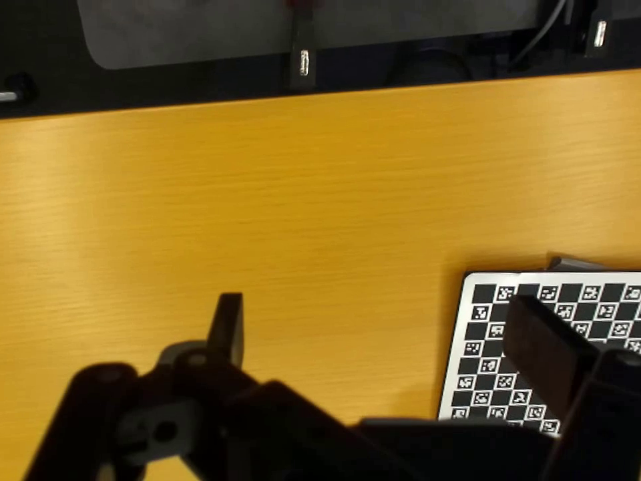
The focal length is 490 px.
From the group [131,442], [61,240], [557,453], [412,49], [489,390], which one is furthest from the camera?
[412,49]

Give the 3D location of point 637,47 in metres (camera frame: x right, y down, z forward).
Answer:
(0.381, -0.234, 0.626)

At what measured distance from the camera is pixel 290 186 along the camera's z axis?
0.42 meters

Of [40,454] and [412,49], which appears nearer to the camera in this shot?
[40,454]

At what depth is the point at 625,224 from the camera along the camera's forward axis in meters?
0.47

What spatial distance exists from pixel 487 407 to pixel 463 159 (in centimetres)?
25.6

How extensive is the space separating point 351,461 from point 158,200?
375 millimetres

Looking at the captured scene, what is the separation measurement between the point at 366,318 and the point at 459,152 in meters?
0.17

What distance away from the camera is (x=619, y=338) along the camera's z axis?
1.611 feet

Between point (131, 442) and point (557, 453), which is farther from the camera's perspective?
point (131, 442)

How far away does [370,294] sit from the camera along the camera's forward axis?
0.47 m

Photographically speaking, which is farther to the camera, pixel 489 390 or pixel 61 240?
pixel 489 390

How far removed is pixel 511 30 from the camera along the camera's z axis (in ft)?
1.48

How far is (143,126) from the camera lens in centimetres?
39.5

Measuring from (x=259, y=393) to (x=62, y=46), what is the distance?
125.2 cm

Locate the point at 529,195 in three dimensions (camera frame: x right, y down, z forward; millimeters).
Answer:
(185, -40, 451)

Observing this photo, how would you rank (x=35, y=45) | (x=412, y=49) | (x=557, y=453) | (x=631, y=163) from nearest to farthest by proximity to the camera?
1. (x=557, y=453)
2. (x=631, y=163)
3. (x=412, y=49)
4. (x=35, y=45)

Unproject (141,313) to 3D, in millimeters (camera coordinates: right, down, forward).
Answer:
(-168, 68, 446)

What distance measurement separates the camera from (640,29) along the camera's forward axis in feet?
2.04

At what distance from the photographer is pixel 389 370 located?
0.49m

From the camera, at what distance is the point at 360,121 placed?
41.4 centimetres

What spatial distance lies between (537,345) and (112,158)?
0.36 meters

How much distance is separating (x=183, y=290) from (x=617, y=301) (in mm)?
399
